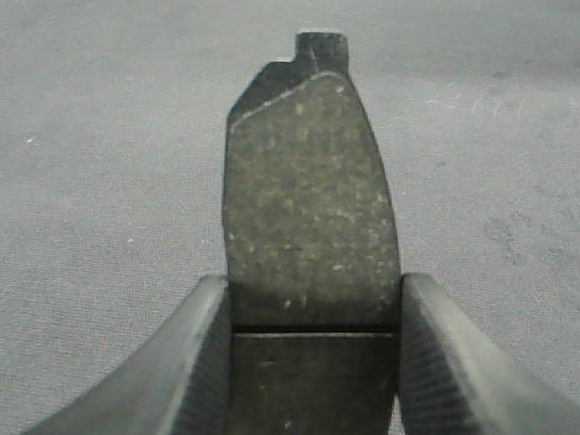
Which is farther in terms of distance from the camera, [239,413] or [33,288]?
[33,288]

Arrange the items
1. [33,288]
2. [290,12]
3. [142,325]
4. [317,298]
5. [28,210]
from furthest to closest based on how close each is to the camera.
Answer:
1. [290,12]
2. [28,210]
3. [33,288]
4. [142,325]
5. [317,298]

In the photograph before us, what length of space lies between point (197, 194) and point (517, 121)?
0.929ft

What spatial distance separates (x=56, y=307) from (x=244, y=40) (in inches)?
14.67

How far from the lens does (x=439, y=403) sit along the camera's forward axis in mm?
93

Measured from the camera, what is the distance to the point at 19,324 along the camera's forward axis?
0.42 meters

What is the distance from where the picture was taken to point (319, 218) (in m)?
0.12

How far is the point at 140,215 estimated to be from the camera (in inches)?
18.92

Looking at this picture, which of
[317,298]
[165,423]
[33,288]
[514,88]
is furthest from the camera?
[514,88]

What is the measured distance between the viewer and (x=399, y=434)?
1.073 ft

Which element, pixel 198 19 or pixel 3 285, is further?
pixel 198 19

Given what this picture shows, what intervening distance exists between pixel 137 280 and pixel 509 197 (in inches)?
10.99

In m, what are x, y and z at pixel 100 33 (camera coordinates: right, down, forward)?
(-0.221, -0.215, 0.707)

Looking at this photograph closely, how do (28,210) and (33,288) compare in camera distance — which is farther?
(28,210)

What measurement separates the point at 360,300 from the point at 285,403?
0.083 feet

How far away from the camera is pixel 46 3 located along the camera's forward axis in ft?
2.56

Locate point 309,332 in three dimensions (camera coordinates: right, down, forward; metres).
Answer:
(0.004, 0.022, 0.121)

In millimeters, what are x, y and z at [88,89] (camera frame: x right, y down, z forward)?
(-205, -131, 620)

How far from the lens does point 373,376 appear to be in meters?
0.12

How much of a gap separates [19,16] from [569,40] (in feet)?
2.12

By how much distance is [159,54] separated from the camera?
0.66m

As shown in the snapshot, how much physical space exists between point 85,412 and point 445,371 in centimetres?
4.9

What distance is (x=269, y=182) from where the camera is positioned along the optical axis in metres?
0.12
